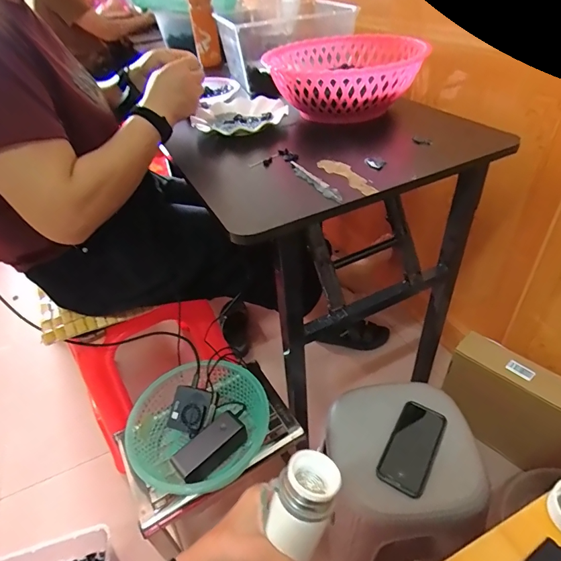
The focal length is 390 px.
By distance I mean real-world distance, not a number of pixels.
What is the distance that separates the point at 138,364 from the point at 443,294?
1.130 meters

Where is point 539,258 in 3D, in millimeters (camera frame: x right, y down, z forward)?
(560, -47, 852)

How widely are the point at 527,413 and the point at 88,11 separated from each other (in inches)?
100.15

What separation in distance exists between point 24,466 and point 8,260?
0.976 m

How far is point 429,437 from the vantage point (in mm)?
716

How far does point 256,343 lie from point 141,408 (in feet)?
2.061

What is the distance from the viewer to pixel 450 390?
957 millimetres

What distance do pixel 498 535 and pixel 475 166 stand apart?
511 millimetres

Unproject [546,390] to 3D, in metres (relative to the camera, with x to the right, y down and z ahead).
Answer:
(0.557, 0.230, 0.823)

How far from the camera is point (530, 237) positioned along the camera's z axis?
0.849 metres

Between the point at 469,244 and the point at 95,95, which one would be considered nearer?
the point at 95,95

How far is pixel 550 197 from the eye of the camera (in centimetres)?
78.2

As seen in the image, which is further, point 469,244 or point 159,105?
point 469,244

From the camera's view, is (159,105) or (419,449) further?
(419,449)

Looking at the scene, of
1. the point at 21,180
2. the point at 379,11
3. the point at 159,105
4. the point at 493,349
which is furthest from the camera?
the point at 379,11

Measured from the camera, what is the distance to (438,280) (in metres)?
0.775

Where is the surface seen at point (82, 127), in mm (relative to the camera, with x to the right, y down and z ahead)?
(-293, -227, 583)

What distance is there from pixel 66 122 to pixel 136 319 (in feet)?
1.399

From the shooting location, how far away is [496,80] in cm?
155.3

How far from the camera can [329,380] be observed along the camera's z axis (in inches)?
52.28

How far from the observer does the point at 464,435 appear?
0.718m

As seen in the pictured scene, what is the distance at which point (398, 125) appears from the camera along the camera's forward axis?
2.534ft

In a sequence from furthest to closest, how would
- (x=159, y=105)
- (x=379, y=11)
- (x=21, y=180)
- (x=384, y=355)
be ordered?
(x=379, y=11) → (x=384, y=355) → (x=159, y=105) → (x=21, y=180)
